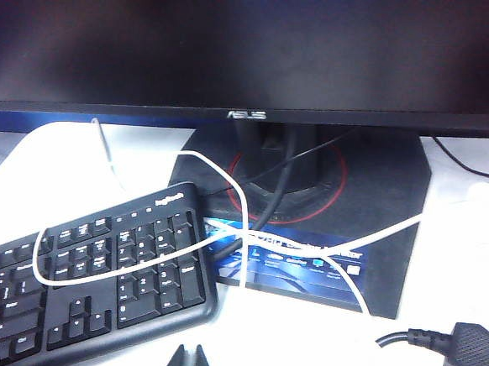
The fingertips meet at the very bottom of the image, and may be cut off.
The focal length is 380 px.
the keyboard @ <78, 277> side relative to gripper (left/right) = left
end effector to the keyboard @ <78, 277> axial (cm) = 19
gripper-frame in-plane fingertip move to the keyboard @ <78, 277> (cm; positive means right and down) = (-13, 16)
